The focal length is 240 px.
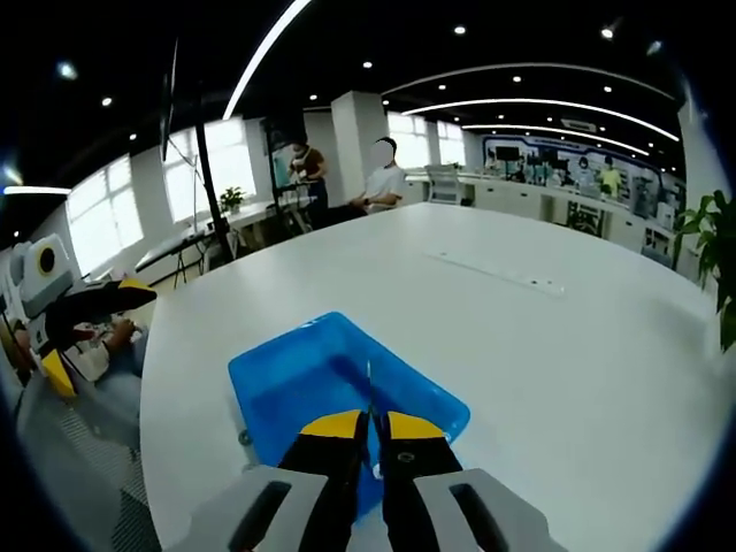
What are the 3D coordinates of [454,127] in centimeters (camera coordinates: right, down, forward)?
(232.3, -463.0, 530.7)

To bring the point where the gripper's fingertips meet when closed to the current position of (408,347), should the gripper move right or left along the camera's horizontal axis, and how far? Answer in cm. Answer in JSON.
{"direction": "right", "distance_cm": 3.8}

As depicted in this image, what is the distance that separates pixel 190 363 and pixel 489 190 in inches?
105.07

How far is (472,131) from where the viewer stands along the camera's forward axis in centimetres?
539.5

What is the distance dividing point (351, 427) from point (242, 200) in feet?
10.808

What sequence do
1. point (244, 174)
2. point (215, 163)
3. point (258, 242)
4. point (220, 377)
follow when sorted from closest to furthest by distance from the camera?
point (220, 377) → point (258, 242) → point (215, 163) → point (244, 174)

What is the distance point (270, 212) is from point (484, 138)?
6390 mm

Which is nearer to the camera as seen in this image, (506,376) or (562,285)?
(506,376)

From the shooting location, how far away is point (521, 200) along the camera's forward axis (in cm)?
192.1

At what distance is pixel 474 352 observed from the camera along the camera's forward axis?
0.242m

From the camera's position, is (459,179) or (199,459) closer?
(199,459)

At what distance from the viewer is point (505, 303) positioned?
0.313 meters

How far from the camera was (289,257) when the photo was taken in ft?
1.939

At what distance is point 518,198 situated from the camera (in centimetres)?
194.1

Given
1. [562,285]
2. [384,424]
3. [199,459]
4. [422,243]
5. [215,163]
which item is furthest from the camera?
[215,163]

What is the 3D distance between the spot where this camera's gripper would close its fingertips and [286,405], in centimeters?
12.1

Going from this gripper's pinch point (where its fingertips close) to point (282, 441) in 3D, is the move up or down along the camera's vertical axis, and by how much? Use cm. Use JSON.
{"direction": "down", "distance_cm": 6.1}

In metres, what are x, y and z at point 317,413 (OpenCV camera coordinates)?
(-0.047, 0.106, 0.195)

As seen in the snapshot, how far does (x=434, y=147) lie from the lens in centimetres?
523.7

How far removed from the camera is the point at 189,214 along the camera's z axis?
3.088 metres

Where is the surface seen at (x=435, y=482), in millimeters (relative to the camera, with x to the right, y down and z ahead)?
(17, 51, 50)

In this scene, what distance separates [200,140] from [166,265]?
3822mm

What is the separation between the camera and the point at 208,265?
1887mm

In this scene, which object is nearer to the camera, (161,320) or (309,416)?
(309,416)

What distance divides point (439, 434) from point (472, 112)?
6.307 m

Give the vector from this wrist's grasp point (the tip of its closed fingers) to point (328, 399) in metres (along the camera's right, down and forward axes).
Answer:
(-0.043, 0.035, 0.082)

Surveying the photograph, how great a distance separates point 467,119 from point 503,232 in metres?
6.250
